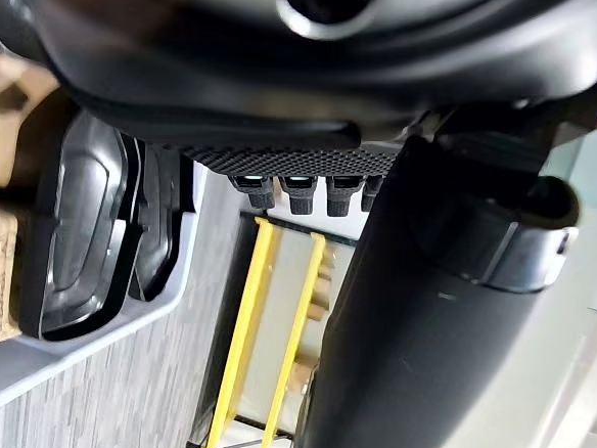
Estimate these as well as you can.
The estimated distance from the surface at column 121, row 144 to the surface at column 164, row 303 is 283 millimeters.
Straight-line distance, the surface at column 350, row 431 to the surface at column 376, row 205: 56 millimeters.
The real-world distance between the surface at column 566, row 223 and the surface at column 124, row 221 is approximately 499 millimeters.
